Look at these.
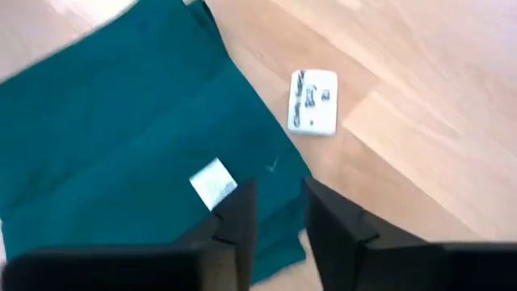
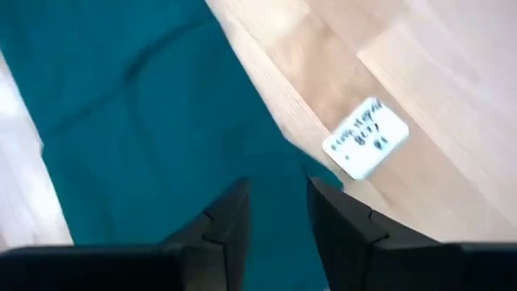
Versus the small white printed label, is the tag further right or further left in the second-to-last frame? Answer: left
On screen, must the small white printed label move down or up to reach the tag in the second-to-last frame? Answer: down
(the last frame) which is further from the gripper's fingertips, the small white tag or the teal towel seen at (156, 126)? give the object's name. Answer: the teal towel
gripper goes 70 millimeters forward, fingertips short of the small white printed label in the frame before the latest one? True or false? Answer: true
